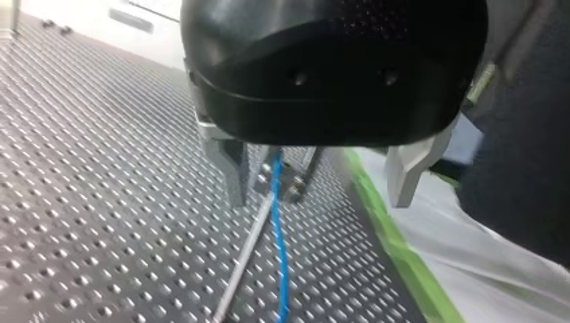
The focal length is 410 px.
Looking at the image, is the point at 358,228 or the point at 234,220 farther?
the point at 358,228

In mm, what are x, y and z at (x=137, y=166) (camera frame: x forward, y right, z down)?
(414, -153, -8)

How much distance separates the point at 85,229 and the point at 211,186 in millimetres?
156

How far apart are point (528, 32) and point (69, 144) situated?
4.071ft

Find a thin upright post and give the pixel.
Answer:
(243, 263)

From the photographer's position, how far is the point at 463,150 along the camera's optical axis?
1.05 metres

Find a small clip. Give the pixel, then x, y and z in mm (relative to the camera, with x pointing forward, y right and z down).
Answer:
(289, 181), at (230, 0, 4)

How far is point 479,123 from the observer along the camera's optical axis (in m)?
1.26

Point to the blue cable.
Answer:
(278, 236)

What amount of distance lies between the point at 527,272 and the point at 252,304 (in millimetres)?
501

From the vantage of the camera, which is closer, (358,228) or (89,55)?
(358,228)

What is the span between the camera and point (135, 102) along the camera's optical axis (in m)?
0.56

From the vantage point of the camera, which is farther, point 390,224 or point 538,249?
point 538,249

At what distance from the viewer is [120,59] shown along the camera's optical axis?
2.370 ft

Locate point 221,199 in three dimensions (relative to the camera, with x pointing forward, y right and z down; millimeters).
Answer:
(421, -71, 26)

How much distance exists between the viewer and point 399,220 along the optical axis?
57.9 centimetres

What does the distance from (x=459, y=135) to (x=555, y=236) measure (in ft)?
1.52

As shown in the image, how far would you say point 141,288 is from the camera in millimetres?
271

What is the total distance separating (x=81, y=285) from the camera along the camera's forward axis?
9.99 inches

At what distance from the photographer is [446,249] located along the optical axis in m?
0.56
